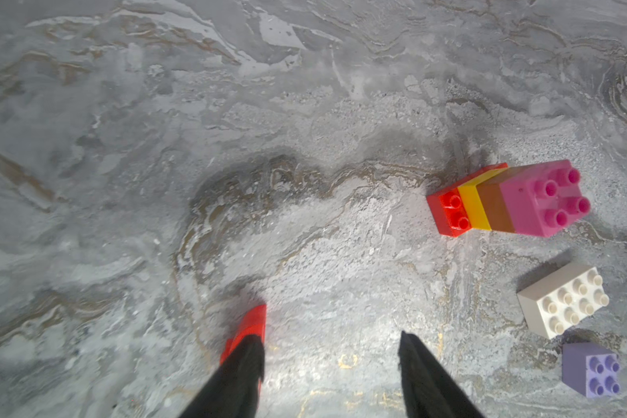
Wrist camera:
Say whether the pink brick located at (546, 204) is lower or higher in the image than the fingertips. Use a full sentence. The pink brick located at (546, 204) is higher in the image.
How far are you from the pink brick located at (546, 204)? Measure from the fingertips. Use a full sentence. The gap between the jaw tips and the pink brick located at (546, 204) is about 5.3 in.
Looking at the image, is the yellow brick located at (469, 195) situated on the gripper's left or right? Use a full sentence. Relative to my fingers, the yellow brick located at (469, 195) is on my right.
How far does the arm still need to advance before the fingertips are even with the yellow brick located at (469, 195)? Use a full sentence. Depth-wise, along the approach, the yellow brick located at (469, 195) lies in front of the fingers by 4.1 in.
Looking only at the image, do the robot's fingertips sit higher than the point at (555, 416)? Yes.
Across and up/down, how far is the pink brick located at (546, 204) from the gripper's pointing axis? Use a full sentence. The in-plane displacement from the gripper axis to the pink brick located at (546, 204) amounts to 4.6 in right and 0.8 in up.
